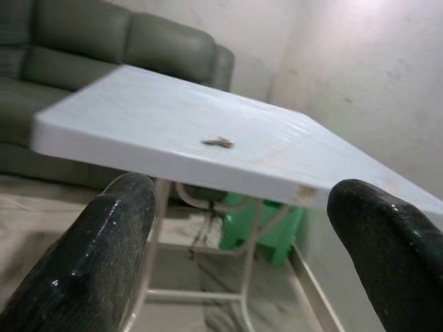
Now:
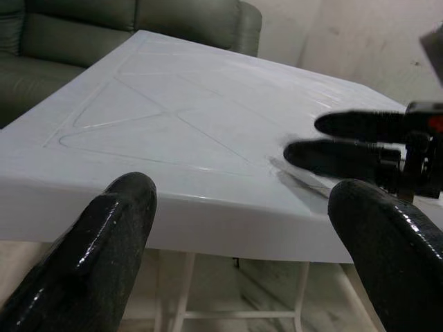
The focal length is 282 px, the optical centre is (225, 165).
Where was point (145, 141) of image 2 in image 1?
[120, 130]
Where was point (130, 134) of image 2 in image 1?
[112, 127]
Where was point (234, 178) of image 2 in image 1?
[162, 148]
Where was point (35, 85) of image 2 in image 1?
[36, 104]
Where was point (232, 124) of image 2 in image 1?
[173, 128]
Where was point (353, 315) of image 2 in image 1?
[299, 309]
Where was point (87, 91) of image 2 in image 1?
[89, 106]
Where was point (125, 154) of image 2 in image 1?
[109, 134]
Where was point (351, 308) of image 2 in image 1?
[298, 304]
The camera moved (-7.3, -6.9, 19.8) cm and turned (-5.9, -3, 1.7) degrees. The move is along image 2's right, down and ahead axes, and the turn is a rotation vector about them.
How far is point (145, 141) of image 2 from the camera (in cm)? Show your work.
Same point in image 1: (120, 130)
Lens distortion: small
Without the rotation = (120, 130) rotated by (5.9, 3, -1.7) degrees = (133, 104)
Disparity in y = 104 − 141 = -37 px
Pixels from centre = 104 − 165 = -61 px
Depth = (focal length × move down − pixels from centre × move ahead) / disparity = (282 × (-6.9) − (-61) × 19.8) / (-37) = (-1945.8 − (-1207.8)) / (-37) = -738 / (-37) = 19.9 cm
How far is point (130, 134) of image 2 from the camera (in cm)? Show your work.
Same point in image 1: (112, 127)
Lens distortion: small
Without the rotation = (112, 127) rotated by (5.9, 3, -1.7) degrees = (125, 101)
Disparity in y = 101 − 134 = -33 px
Pixels from centre = 101 − 165 = -64 px
Depth = (focal length × move down − pixels from centre × move ahead) / disparity = (282 × (-6.9) − (-64) × 19.8) / (-33) = (-1945.8 − (-1267.2)) / (-33) = -678.6 / (-33) = 20.6 cm
